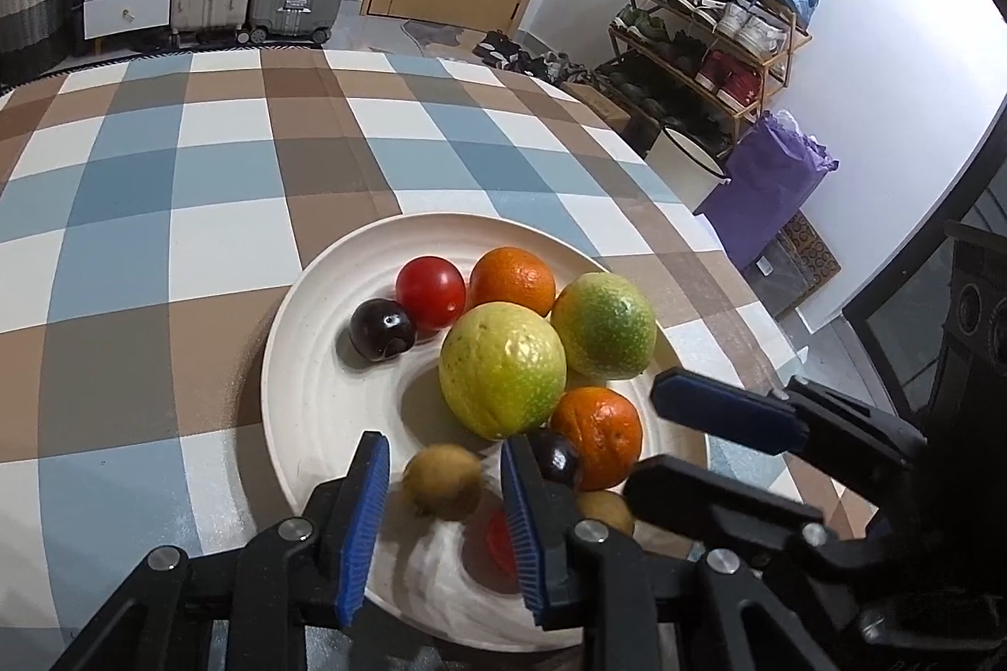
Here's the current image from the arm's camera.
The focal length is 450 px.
- closest between the checked tablecloth seen at [99, 240] and the small brown fruit seen at [443, 481]: the small brown fruit
- distance from camera to the cream plate seen at [314, 384]: 17.4 centimetres
- distance camera to the tomato seen at [430, 292]: 19.2 centimetres
- required jaw opening for the small brown fruit seen at [443, 481]: 2.7 centimetres
- the dark plum seen at [556, 457] to the checked tablecloth seen at [99, 240] straight line: 25.2 centimetres
